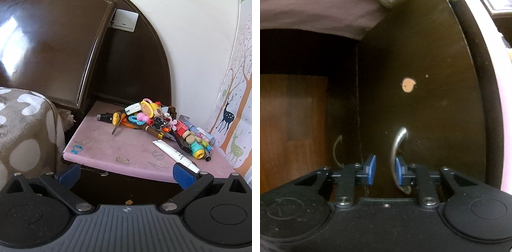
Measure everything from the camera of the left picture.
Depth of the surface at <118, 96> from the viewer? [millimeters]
Approximately 585 mm.
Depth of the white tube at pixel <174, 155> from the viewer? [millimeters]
Approximately 313 mm.
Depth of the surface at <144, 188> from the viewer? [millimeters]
Approximately 285 mm.
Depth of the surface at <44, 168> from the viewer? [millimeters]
Approximately 266 mm.
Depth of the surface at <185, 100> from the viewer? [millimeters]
Approximately 612 mm.
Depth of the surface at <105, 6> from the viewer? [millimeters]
Approximately 349 mm.
